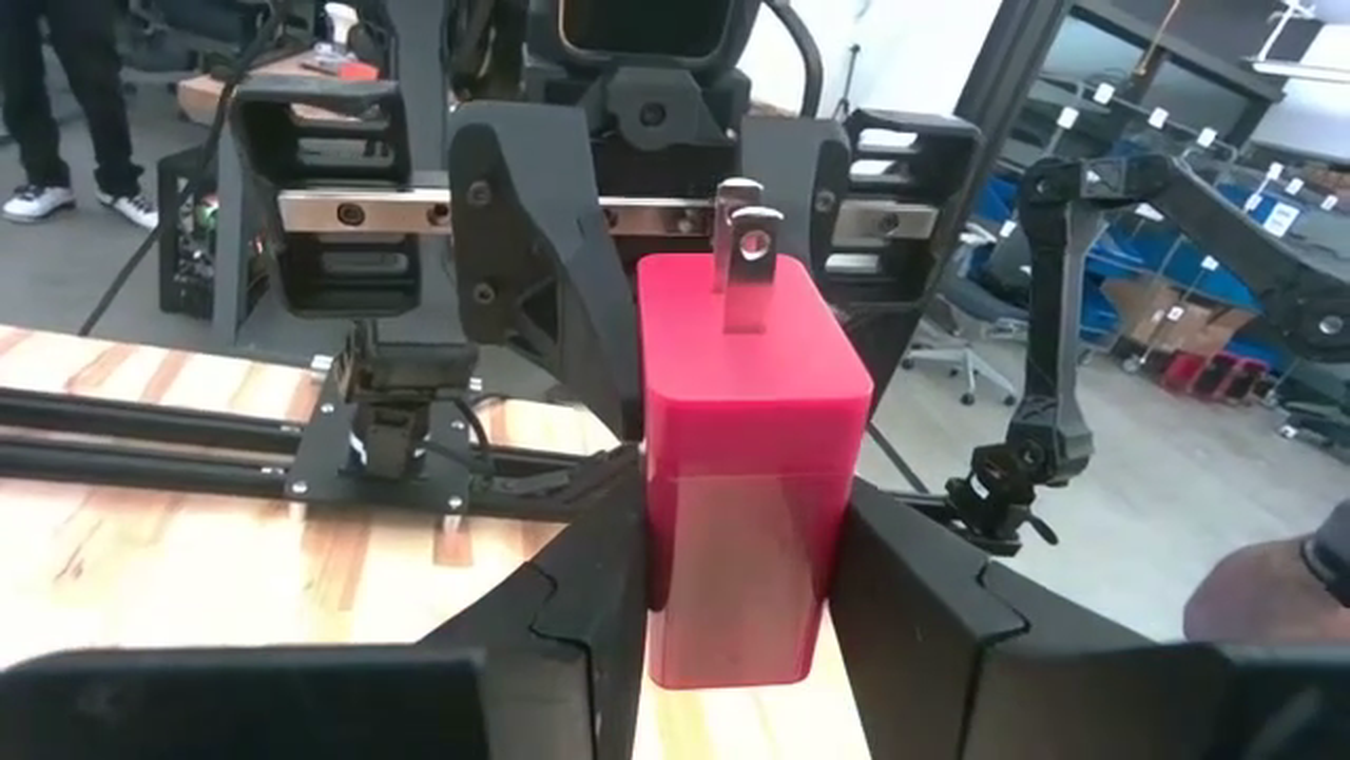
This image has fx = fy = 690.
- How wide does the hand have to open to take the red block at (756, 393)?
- 2.6 centimeters
